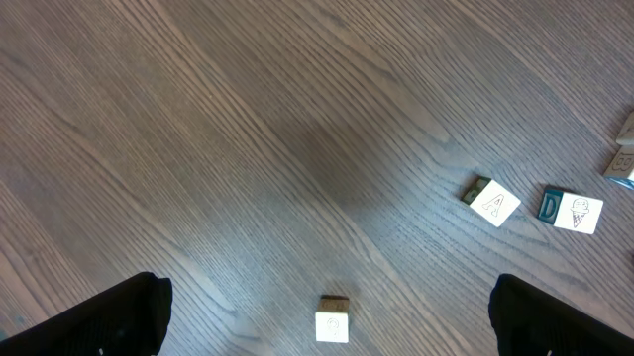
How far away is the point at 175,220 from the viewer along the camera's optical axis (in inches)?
13.87

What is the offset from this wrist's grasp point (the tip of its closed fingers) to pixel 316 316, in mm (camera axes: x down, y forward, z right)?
(98, 209, -1)

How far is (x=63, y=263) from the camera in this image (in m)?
0.38

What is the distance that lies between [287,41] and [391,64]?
0.10 meters

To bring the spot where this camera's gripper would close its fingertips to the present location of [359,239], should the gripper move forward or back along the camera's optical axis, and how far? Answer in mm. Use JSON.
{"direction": "forward", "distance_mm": 228}

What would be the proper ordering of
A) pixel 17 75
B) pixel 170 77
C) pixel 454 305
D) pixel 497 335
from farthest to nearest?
1. pixel 17 75
2. pixel 170 77
3. pixel 454 305
4. pixel 497 335

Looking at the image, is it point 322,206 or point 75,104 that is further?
point 75,104

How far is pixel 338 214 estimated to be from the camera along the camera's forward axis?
324 millimetres

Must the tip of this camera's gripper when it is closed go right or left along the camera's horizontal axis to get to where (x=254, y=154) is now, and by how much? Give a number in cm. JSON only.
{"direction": "left", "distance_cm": 6.5}

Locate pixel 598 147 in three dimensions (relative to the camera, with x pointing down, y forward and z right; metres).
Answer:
(-0.027, 0.283, 0.249)

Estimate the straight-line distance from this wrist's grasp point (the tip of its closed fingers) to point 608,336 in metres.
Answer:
0.07

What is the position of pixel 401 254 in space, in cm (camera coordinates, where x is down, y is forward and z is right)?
(7.5, 31.8, 8.3)

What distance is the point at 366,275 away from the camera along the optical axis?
325 millimetres

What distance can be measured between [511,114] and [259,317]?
1.063ft

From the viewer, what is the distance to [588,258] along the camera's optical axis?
11.47 inches

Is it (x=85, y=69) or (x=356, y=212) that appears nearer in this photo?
(x=356, y=212)

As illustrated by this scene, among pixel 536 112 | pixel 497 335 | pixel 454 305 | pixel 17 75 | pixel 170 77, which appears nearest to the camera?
pixel 497 335

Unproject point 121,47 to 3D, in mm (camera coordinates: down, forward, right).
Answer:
(-142, 345, -213)

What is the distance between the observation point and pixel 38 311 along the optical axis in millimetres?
391

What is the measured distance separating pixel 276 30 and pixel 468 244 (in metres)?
0.28

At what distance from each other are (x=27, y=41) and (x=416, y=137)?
44.3cm

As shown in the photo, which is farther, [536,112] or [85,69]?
[85,69]

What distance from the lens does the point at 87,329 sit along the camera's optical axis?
65mm

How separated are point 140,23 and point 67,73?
0.344ft

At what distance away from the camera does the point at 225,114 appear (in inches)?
13.11

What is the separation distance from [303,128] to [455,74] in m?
0.15

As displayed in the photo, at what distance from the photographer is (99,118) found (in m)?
0.36
